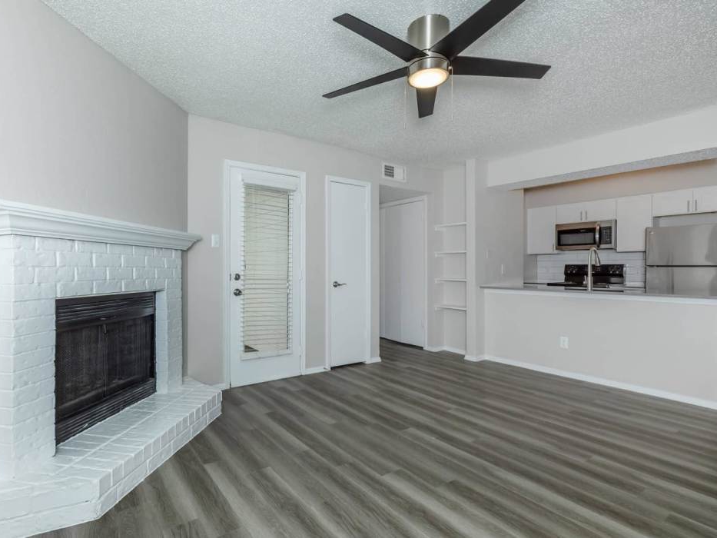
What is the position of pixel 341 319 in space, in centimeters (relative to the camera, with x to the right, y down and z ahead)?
(-20, 58, 461)

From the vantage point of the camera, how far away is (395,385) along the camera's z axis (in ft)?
12.9

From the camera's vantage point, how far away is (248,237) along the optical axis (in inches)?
154

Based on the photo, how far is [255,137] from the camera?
3921mm

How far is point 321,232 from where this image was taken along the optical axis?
4403mm

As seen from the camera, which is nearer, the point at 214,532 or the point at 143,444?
the point at 214,532

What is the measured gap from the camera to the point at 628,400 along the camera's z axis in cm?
356

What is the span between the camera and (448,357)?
17.2 ft

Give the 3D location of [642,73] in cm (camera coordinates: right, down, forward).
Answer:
(197, -136, 282)

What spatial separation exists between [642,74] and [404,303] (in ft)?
12.8

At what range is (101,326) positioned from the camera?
8.40 feet

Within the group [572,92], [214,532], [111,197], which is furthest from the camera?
[572,92]

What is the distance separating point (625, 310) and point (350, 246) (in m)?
2.86

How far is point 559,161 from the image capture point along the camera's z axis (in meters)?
4.45

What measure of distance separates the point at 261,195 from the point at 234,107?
888mm

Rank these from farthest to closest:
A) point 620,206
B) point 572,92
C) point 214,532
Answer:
point 620,206 > point 572,92 > point 214,532

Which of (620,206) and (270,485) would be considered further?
(620,206)

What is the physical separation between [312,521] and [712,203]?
5251 millimetres

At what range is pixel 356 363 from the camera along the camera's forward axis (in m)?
4.75

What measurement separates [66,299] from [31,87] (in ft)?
3.67

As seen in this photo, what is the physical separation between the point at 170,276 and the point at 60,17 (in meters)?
1.76

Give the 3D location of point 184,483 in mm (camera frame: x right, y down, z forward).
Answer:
(-936, 1152, 2133)

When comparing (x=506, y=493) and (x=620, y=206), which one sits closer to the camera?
(x=506, y=493)
